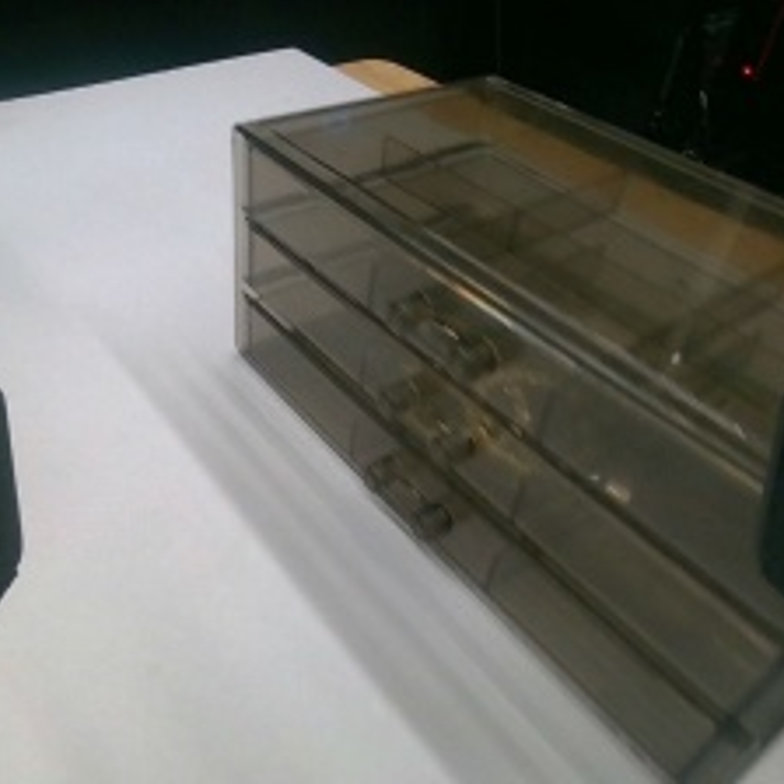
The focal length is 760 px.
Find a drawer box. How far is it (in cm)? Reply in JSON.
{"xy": [544, 309], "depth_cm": 19.2}
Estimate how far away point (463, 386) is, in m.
0.219
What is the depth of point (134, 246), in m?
0.407
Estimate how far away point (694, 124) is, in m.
1.657
